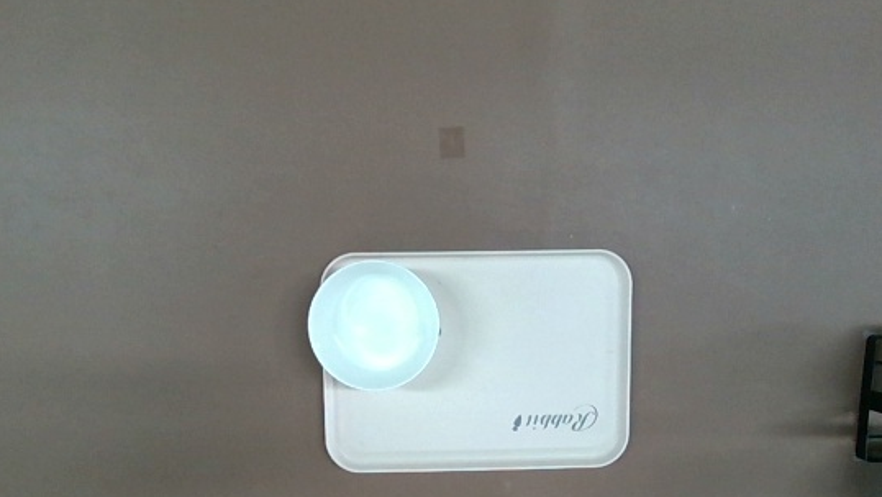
| the bowl located at <374, 312> est. width | 12 cm. |
| depth of the bowl located at <374, 312> | 61 cm. |
